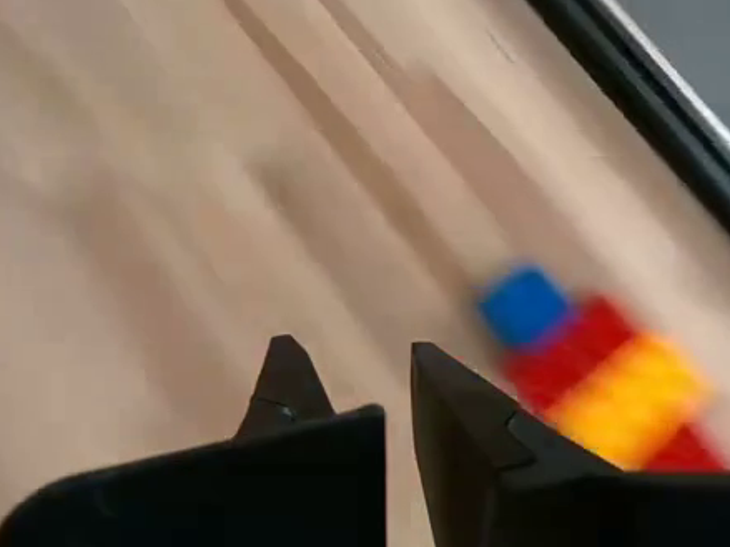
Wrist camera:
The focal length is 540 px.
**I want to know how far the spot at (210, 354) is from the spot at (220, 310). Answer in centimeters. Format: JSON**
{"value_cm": 2.1}

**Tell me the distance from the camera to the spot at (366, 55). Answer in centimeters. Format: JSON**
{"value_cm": 28.2}

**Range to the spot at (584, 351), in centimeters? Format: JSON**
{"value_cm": 24.6}

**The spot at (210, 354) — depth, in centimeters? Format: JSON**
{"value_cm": 24.9}

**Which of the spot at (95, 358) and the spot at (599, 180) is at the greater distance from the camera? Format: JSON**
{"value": "spot at (599, 180)"}

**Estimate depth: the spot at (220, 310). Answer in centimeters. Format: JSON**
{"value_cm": 25.3}

